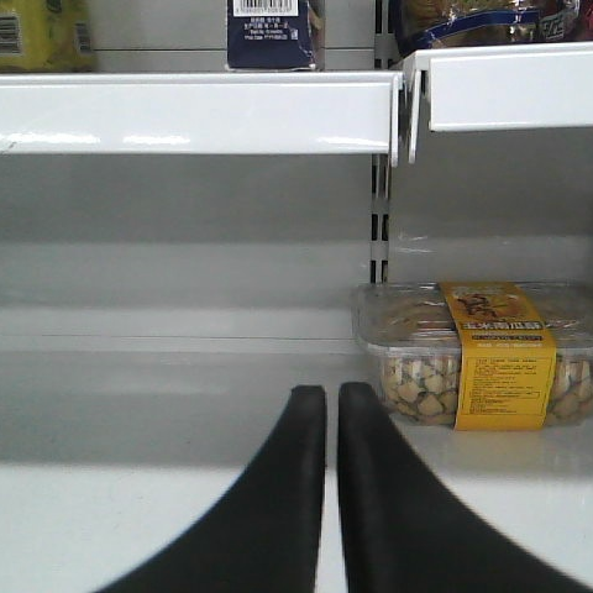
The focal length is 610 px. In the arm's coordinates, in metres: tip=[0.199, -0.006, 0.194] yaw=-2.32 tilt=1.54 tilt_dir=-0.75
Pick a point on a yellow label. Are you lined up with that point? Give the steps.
Yellow label: pixel (496, 353)
Where the gripper would land if lowered vertically: below the image
Offset right in the image ≈ 0.132 m
Offset up in the image ≈ 0.321 m
Image right, in the arm's axes = (cos(yaw), sin(yaw)) = (cos(-2.32), sin(-2.32)) = (-0.681, -0.732)
Image up, in the arm's axes = (-sin(yaw), cos(yaw)) = (0.732, -0.681)
Move = offset right × image right + offset up × image up = 0.132 × (-0.681, -0.732) + 0.321 × (0.732, -0.681) = (0.145, -0.315) m
New position = tip + move = (0.199, -0.006) + (0.145, -0.315) = (0.344, -0.321) m
Distance to move = √(0.145² + (-0.315)²) = 0.347 m
Lined up (within 0.02 m)? 0.347 ≥ 0.02, so no
